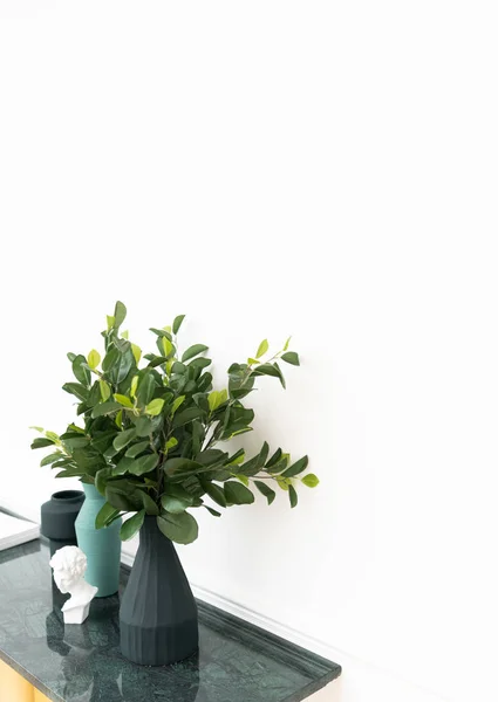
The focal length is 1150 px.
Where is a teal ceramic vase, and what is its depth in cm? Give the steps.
Pixel: (99, 544)
Edge pixels: (87, 484), (108, 594)
Size in pixels = sqrt((108 - 87)^2 + (594 - 484)^2) = 112 px
Actual size ≈ 20.8 cm
Depth = focal length * actual size / size in pixels = 1150 * 20.8 / 112 = 213.6 cm
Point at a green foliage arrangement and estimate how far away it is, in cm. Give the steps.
Pixel: (168, 433)
Edge pixels: (36, 428), (318, 480)
Size in pixels = sqrt((318 - 36)^2 + (480 - 428)^2) = 287 px
Actual size ≈ 47.0 cm
Depth = focal length * actual size / size in pixels = 1150 * 47.0 / 287 = 188.3 cm
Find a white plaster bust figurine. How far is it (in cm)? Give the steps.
Pixel: (73, 583)
Edge pixels: (66, 546), (81, 623)
Size in pixels = sqrt((81 - 66)^2 + (623 - 546)^2) = 78 px
Actual size ≈ 13.7 cm
Depth = focal length * actual size / size in pixels = 1150 * 13.7 / 78 = 202.0 cm
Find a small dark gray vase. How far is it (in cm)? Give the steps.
Pixel: (157, 604)
Edge pixels: (154, 517), (159, 665)
Size in pixels = sqrt((159 - 154)^2 + (665 - 517)^2) = 148 px
Actual size ≈ 24.3 cm
Depth = focal length * actual size / size in pixels = 1150 * 24.3 / 148 = 188.8 cm
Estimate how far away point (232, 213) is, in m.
1.986
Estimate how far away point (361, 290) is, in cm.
180.2
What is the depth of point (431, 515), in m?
1.744
